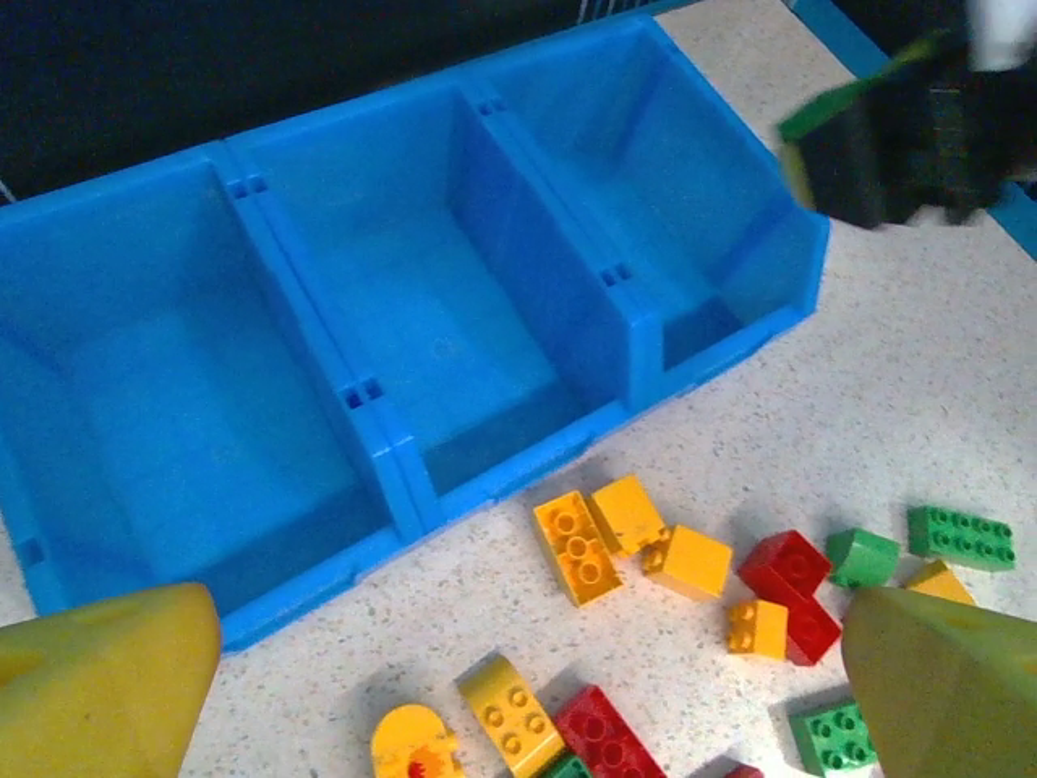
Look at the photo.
width of the yellow brick @ (689, 563): 46 mm
the green brick @ (969, 542) width (real): 34 mm
real distance the red lego @ (783, 571) to the yellow brick @ (689, 563): 58 mm
the red lego @ (783, 571) depth estimate: 379 mm
